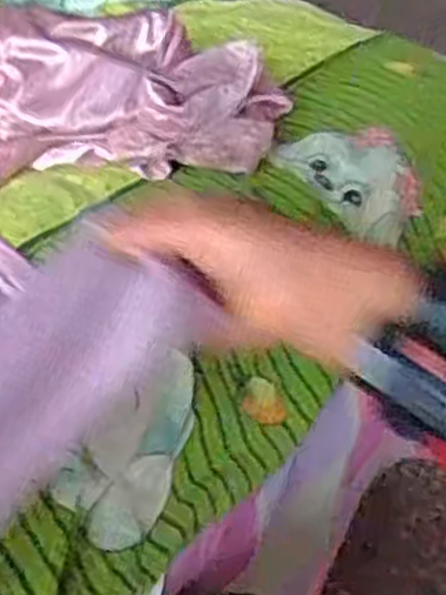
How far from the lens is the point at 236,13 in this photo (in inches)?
37.46

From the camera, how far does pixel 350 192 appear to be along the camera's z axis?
0.697 metres

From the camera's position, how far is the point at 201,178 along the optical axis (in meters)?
0.682

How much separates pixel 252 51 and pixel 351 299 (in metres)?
0.464

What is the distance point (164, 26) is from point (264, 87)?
10.2 centimetres

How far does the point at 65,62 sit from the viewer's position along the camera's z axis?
2.298 ft

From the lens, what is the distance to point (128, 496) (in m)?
0.501

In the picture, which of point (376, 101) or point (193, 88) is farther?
point (376, 101)

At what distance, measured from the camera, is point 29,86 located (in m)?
0.701

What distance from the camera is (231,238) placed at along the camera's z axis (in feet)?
1.434

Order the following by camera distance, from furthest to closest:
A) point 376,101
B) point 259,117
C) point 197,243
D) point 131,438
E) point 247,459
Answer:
point 376,101, point 259,117, point 247,459, point 131,438, point 197,243

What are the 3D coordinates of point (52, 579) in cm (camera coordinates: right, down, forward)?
(-8.5, 14.1, 44.2)

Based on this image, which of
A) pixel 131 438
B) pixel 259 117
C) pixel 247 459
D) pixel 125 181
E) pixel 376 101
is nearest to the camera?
pixel 131 438

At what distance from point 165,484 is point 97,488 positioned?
0.055 m

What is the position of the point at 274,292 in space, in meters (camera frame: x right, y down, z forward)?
(0.025, -0.002, 0.425)

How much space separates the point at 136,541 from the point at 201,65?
415 mm

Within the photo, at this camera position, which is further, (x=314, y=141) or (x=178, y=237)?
(x=314, y=141)

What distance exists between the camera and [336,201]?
0.691 meters

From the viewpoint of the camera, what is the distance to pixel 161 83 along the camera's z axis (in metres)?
0.694

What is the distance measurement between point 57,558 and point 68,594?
0.065ft

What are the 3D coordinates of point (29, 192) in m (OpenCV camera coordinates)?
(-0.145, -0.079, 0.660)

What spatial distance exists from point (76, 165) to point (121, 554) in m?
0.325

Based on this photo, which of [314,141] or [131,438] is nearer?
[131,438]
